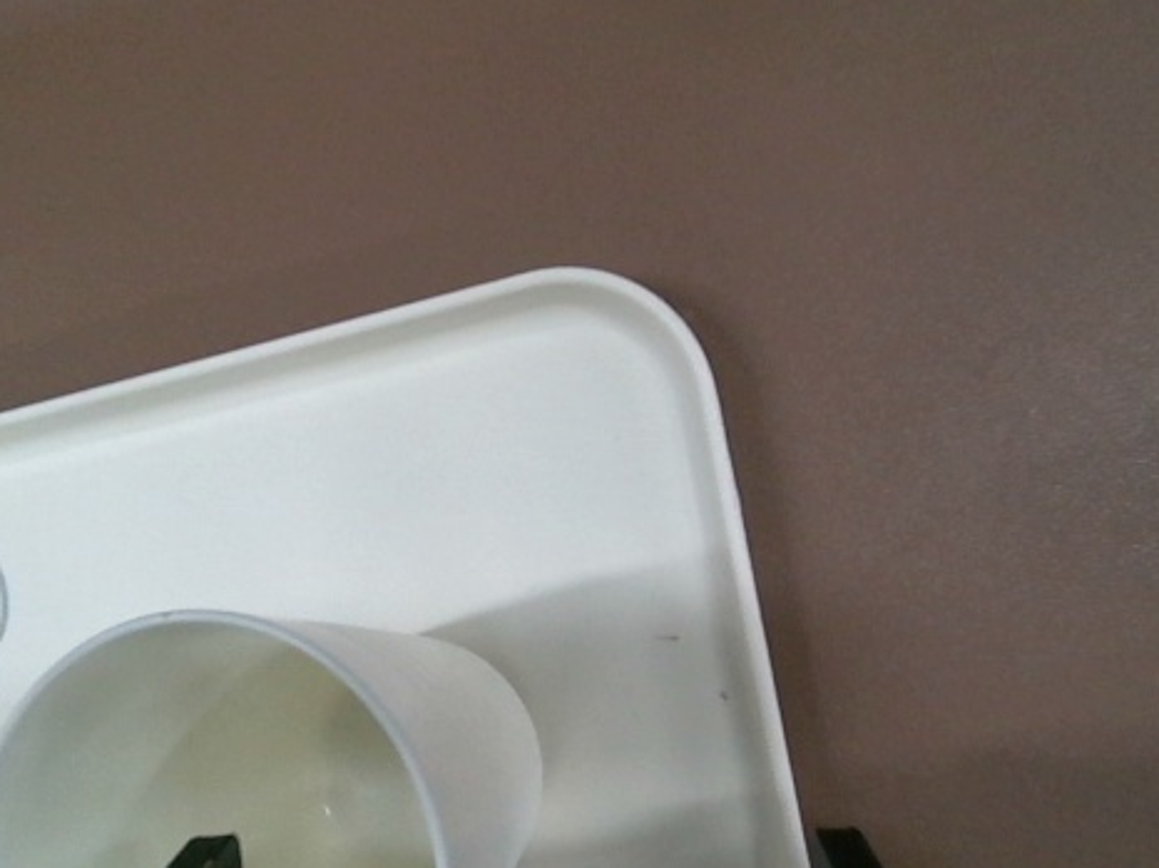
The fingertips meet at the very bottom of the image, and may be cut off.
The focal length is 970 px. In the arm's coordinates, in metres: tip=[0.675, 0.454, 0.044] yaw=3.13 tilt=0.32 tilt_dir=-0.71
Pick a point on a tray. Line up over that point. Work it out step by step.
Tray: at (488, 468)
Where the gripper would land: (527, 846)
Gap right in the image: about -0.020 m
Gap up in the image: about 0.070 m
Image right, in the arm's axes = (cos(yaw), sin(yaw)) = (cos(3.13), sin(3.13)) = (-1.000, 0.012)
Image up, in the arm's axes = (-sin(yaw), cos(yaw)) = (-0.012, -1.000)
Move = gap right * image right + gap up * image up = -0.020 * (-1.000, 0.012) + 0.070 * (-0.012, -1.000) = (0.019, -0.070) m
New position = tip + move = (0.675, 0.454) + (0.019, -0.070) = (0.694, 0.384) m
Distance to move = sqrt(0.019^2 + (-0.070)^2) = 0.073 m
Already lined up (within 0.02 m)? 0.073 >= 0.02, so no
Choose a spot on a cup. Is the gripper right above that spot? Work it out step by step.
Cup: at (366, 759)
Where the gripper would land: (527, 846)
Gap right in the image: about -0.047 m
Gap up in the image: about 0.006 m
Image right, in the arm's axes = (cos(yaw), sin(yaw)) = (cos(3.13), sin(3.13)) = (-1.000, 0.012)
Image up, in the arm's axes = (-sin(yaw), cos(yaw)) = (-0.012, -1.000)
Move = gap right * image right + gap up * image up = -0.047 * (-1.000, 0.012) + 0.006 * (-0.012, -1.000) = (0.047, -0.007) m
New position = tip + move = (0.675, 0.454) + (0.047, -0.007) = (0.722, 0.447) m
Distance to move = sqrt(0.047^2 + (-0.007)^2) = 0.048 m
Lined up (within 0.02 m)? 0.048 >= 0.02, so no
